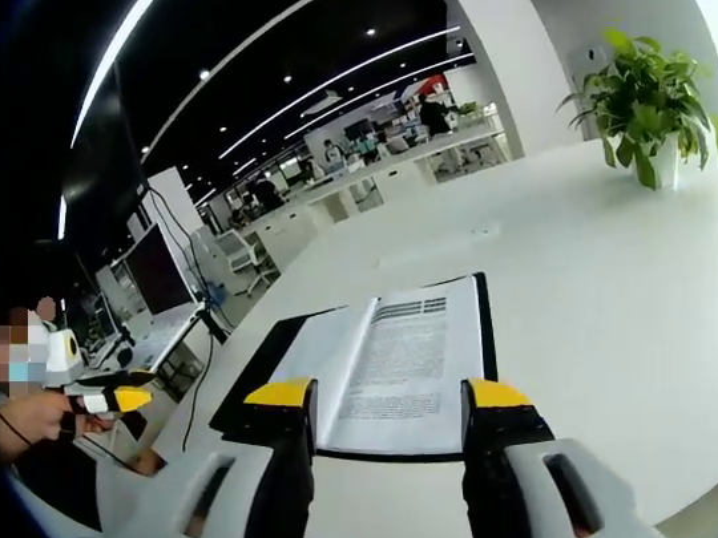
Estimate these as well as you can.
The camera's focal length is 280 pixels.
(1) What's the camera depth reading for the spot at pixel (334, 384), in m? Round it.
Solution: 0.4 m.
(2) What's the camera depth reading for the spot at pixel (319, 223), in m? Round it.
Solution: 2.9 m.
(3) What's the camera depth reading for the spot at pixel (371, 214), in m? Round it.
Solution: 1.2 m.
